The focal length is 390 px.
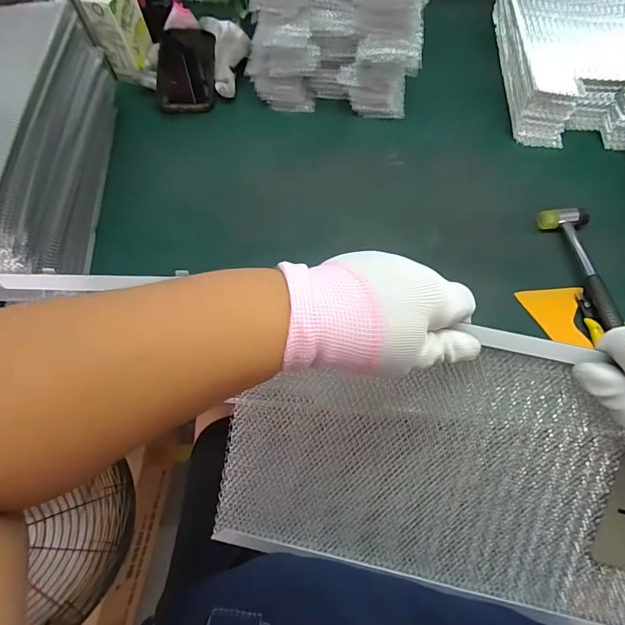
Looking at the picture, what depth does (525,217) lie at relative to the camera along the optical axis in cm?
52.1

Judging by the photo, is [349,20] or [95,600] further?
[95,600]

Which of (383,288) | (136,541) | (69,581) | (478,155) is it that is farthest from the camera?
(136,541)

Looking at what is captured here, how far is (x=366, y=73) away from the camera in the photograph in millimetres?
558

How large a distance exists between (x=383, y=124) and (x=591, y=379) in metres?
0.507

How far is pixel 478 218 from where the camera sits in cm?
54.1

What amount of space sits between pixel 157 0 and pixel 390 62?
0.377 meters

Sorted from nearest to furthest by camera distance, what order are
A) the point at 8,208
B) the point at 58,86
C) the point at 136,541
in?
1. the point at 8,208
2. the point at 58,86
3. the point at 136,541

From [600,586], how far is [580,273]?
1.138 feet

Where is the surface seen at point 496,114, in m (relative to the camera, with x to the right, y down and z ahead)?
(0.287, -0.300, 0.604)

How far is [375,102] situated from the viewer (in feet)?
1.917

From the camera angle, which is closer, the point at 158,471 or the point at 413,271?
the point at 413,271

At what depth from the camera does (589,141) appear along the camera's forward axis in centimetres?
57.6

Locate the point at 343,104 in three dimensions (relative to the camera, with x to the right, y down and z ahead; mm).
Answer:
(53, -314, 626)

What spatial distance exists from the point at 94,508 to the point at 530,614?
0.685 metres

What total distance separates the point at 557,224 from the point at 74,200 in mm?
591

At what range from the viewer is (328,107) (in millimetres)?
626

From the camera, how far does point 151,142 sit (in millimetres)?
574

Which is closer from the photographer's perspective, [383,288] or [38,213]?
[383,288]

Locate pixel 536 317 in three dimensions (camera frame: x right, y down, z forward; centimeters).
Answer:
(26.7, 0.7, 43.7)

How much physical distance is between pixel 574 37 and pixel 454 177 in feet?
0.890

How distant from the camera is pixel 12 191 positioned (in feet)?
1.324

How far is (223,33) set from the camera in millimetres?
650
